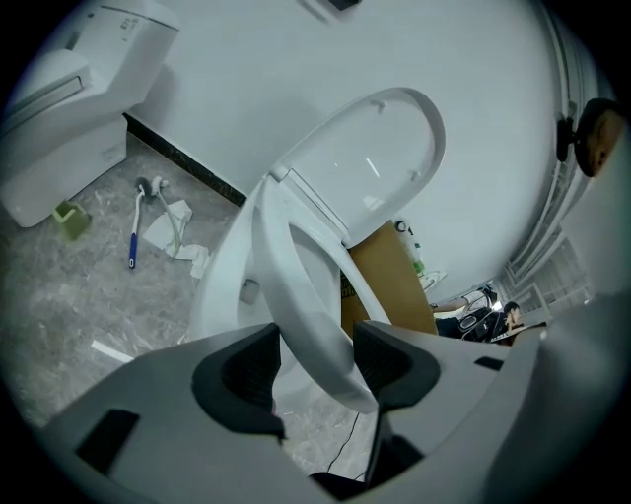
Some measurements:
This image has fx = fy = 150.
the spot at (408, 181) or the spot at (340, 133) in front = the spot at (340, 133)
the spot at (206, 165) z-depth = 60.7 cm
the lid at pixel (370, 158) range from camera = 40.0 cm
the spot at (350, 162) z distance from camera = 40.6 cm
the spot at (186, 226) distance from viewpoint = 53.6 cm
the spot at (209, 231) distance to camera = 62.2 cm
